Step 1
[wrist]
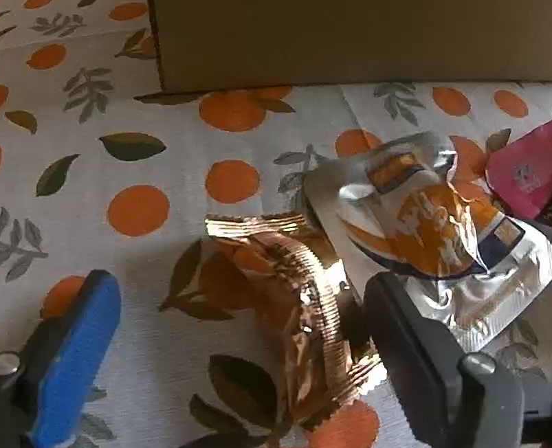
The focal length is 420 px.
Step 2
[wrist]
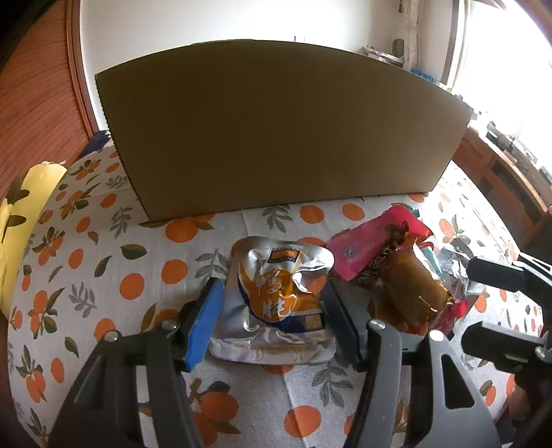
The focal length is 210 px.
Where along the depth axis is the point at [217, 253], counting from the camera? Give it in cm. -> ~13.9 cm
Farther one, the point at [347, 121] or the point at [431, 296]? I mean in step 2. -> the point at [347, 121]
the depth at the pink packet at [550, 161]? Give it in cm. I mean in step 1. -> ~14.9 cm
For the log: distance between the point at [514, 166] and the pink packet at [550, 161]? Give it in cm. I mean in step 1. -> ~1.7 cm
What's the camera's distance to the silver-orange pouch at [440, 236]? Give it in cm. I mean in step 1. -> ~12.4 cm
